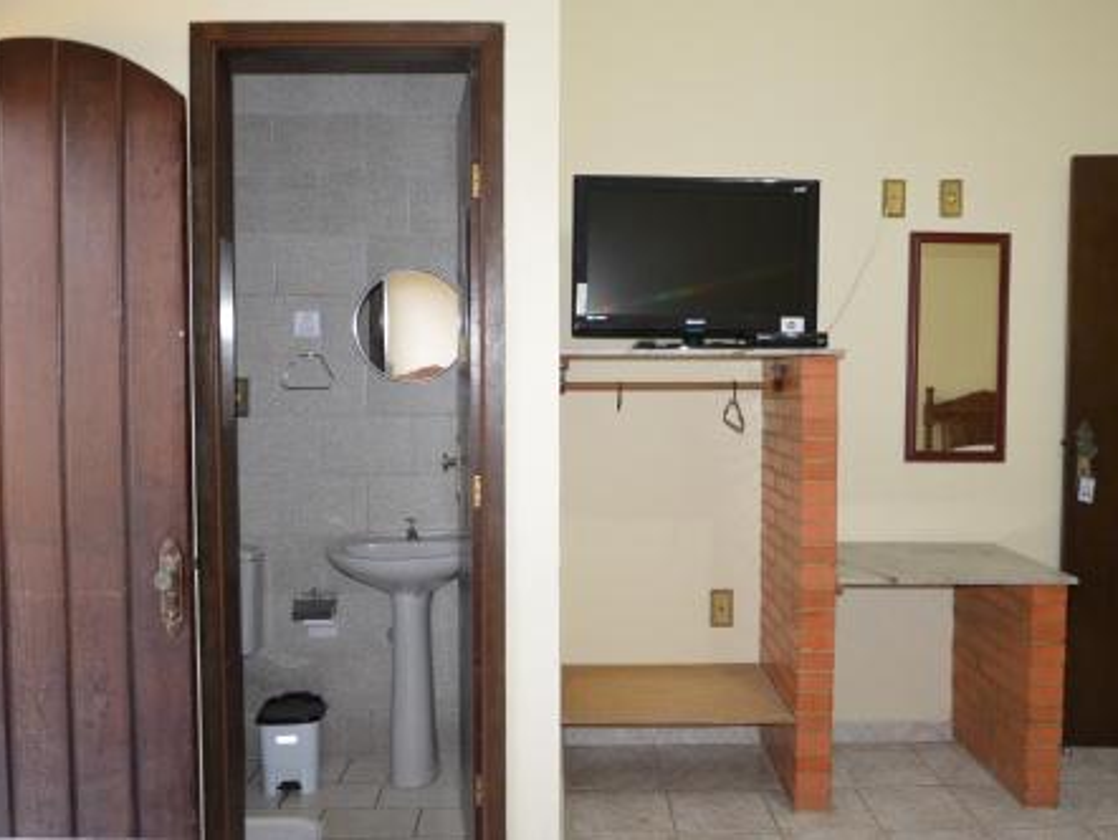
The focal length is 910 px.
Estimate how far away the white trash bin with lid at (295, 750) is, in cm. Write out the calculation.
Edges: (302, 689), (302, 795)
Physical span ≈ 35.7 cm
Span in the image = 795 − 689 = 106 px
Distance = focal length × physical span ÷ span in the image = 910 × 35.7 ÷ 106 = 306.5 cm
